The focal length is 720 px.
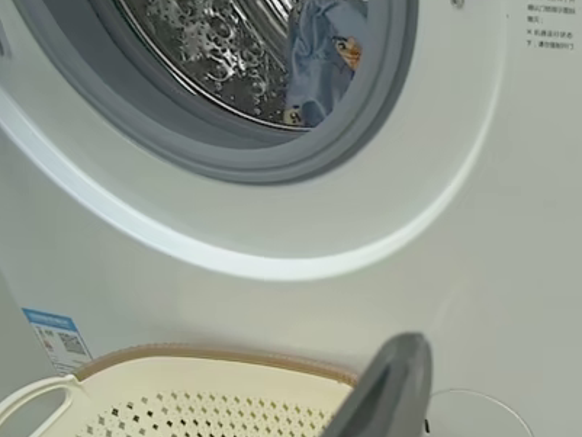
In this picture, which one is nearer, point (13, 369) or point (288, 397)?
point (288, 397)

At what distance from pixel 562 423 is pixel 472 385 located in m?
0.083

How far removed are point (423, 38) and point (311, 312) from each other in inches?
9.82

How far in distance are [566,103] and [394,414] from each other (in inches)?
15.34

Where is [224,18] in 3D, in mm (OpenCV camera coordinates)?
(-70, -237, 978)

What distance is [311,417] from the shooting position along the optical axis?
654 mm

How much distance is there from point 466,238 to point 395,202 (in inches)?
2.56

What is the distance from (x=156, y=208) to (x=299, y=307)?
0.147m

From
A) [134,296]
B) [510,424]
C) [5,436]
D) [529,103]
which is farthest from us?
[5,436]

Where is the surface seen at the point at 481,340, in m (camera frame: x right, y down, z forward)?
(0.143, 0.093, 0.547)

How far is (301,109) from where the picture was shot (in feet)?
2.317

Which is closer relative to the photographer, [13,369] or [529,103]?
[529,103]

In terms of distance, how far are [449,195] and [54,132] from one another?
13.99 inches

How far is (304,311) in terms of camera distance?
62.7 cm

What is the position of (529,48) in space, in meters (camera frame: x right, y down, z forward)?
(0.140, -0.106, 0.431)

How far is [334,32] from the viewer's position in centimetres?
69.7

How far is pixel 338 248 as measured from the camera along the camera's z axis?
59.6cm

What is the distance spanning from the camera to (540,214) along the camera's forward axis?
0.472 metres

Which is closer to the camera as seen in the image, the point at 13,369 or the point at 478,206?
the point at 478,206

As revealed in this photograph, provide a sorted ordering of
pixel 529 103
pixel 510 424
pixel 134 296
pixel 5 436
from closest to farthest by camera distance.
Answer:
pixel 529 103 → pixel 510 424 → pixel 134 296 → pixel 5 436

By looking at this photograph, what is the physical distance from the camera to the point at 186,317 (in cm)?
70.4

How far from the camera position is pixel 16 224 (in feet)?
2.499

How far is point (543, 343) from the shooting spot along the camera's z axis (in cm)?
51.8
